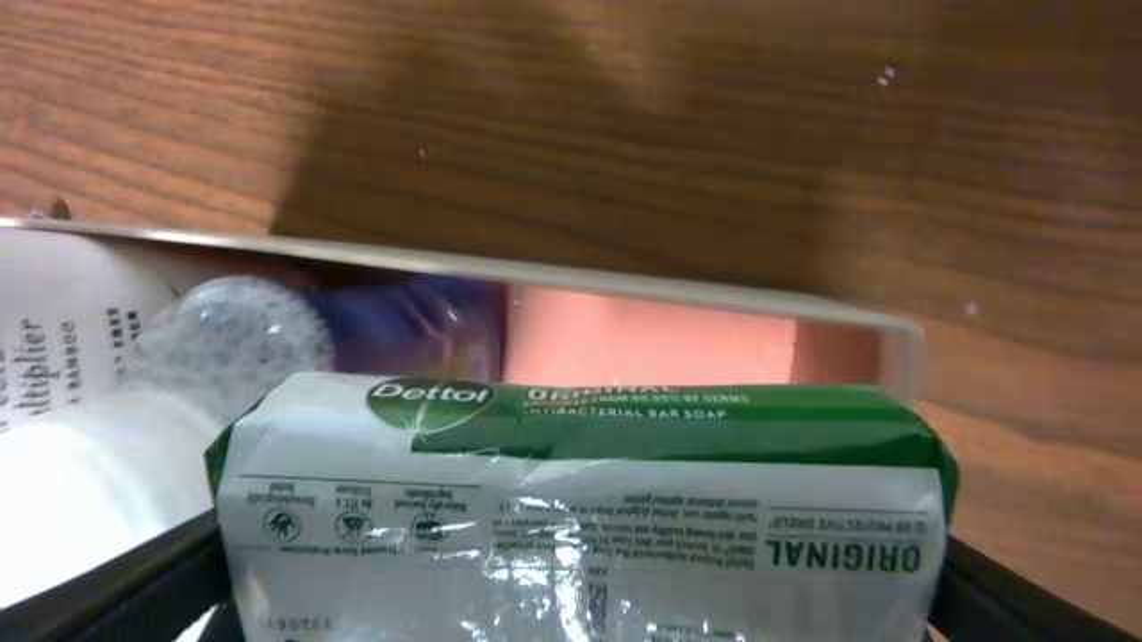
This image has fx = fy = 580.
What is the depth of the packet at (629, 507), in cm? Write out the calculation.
Actual size ≈ 8.6 cm
Endpoints: (218, 507), (950, 507)
Apparent size = 950 − 218 = 732 px
Distance = focal length × actual size / apparent size = 580 × 8.6 / 732 = 6.8 cm
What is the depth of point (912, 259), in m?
0.171
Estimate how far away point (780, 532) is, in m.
0.065
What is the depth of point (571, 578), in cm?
6.8
